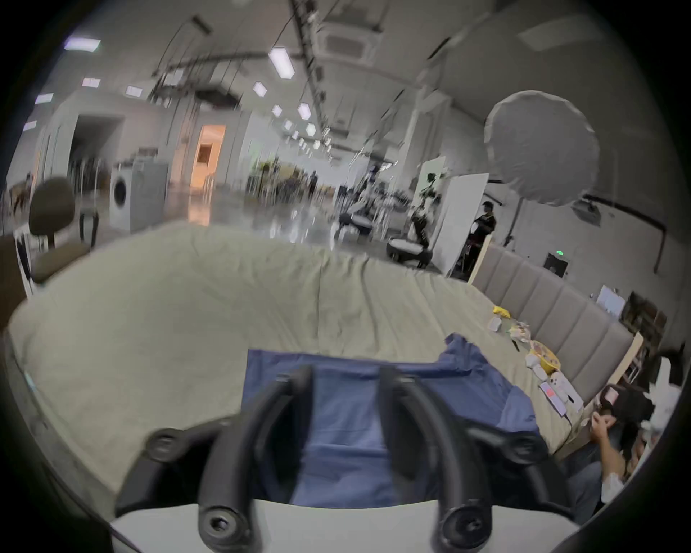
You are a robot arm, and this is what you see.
Which object has the greater depth, the spot at [182, 309] or the spot at [425, 255]?
=> the spot at [425, 255]
What's the distance from my viewpoint to the spot at [446, 298]?
=> 908 mm
Which has more distance from the camera: the spot at [440, 115] or the spot at [283, 306]?
=> the spot at [440, 115]
Measure the straight-line distance from the spot at [408, 322] to the spot at [182, 309].
=> 623 mm
At what distance from the camera does the spot at [408, 322] appear?
=> 615 mm
